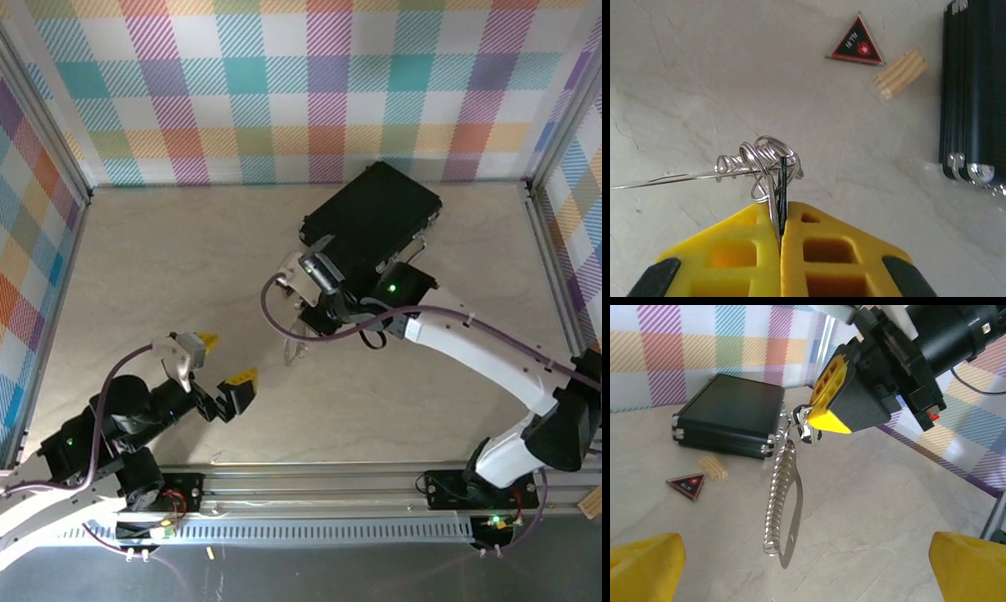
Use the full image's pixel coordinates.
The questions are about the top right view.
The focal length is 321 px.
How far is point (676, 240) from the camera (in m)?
0.292
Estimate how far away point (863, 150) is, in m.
0.339
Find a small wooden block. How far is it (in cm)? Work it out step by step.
Position in the image: (900, 73)
Opposite edges: (878, 89), (923, 57)
Apparent span = √((923 − 878)² + (89 − 57)²) = 55 px
Real span ≈ 6.4 cm
Depth = focal length × real span ÷ apparent span = 321 × 6.4 ÷ 55 = 37.4 cm
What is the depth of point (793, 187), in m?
0.319
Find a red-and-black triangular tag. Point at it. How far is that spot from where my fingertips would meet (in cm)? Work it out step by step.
Where the fingertips would meet: pixel (779, 223), depth ≈ 9.3 cm
Red-and-black triangular tag: pixel (855, 45), depth ≈ 35.1 cm
Ahead = object depth − fingertip depth = 35.1 − 9.3 = 25.8 cm
Right of the fingertips ≈ 8.8 cm
Down from the fingertips ≈ -9.9 cm
Distance = √(ahead² + right² + down²) = √(25.8² + 8.8² + (-9.9)²) = 29.0 cm
